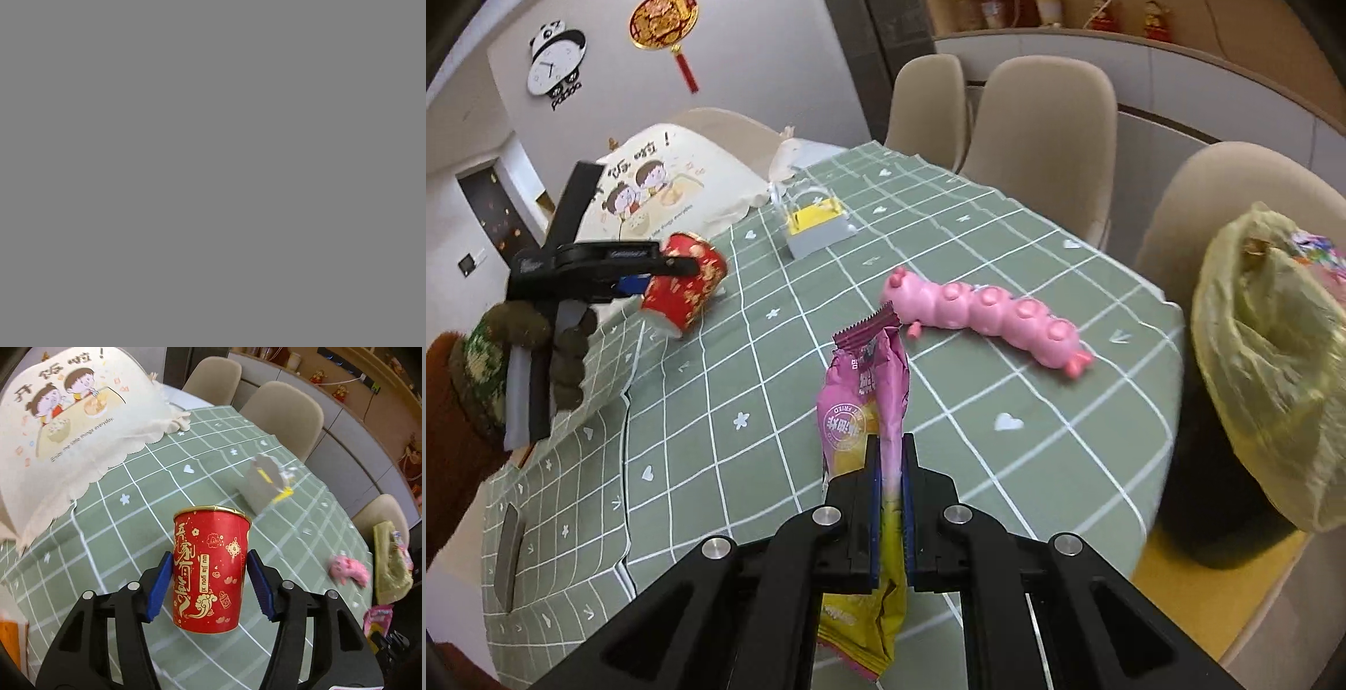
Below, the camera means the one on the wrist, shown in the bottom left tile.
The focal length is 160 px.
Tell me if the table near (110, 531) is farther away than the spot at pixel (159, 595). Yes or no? yes
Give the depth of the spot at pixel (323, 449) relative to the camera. 71.9 centimeters
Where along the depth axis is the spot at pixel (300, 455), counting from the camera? 68.2 centimeters
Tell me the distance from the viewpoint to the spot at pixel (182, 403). 36.7 centimeters
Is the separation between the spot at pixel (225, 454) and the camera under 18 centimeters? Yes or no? no
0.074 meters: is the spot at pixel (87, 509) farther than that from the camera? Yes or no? yes
